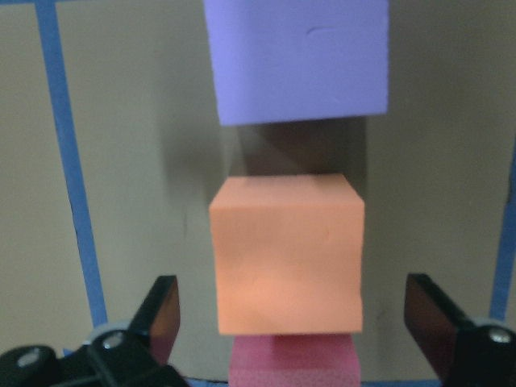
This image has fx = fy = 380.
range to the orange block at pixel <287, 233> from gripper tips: 1.0 in
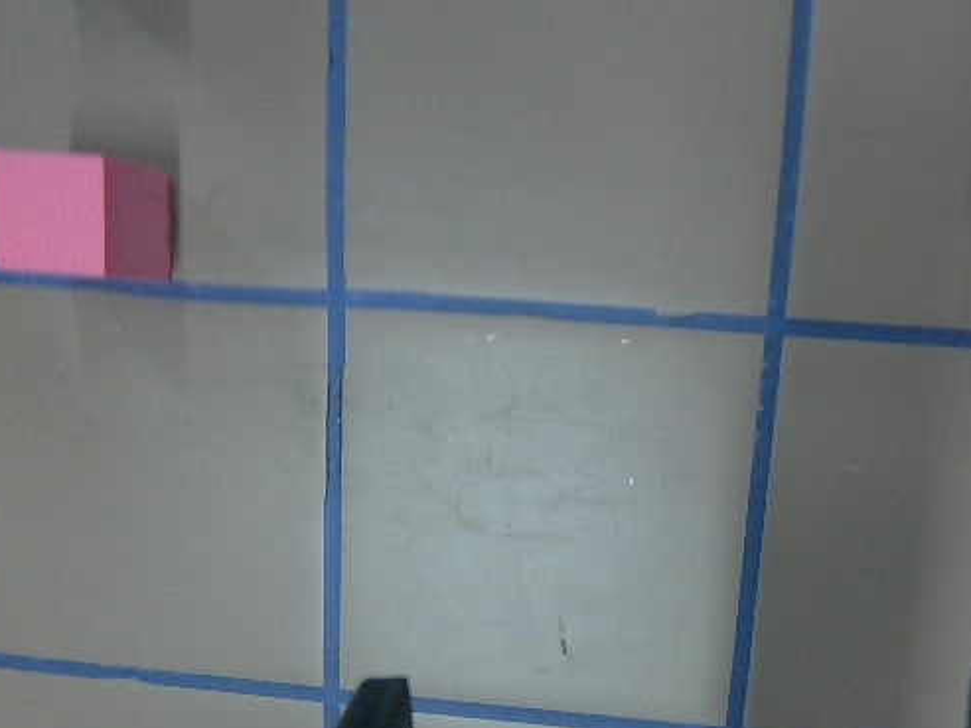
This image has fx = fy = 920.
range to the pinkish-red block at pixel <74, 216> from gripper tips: 17.2 in
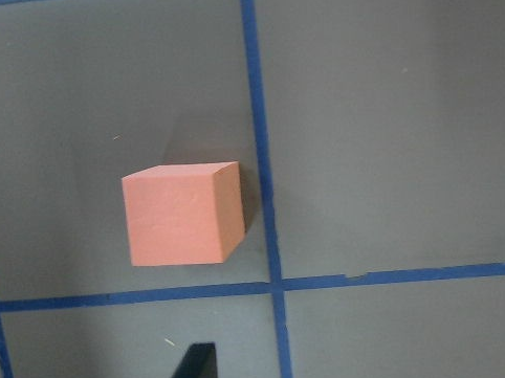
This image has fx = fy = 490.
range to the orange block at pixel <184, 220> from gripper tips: 7.2 in
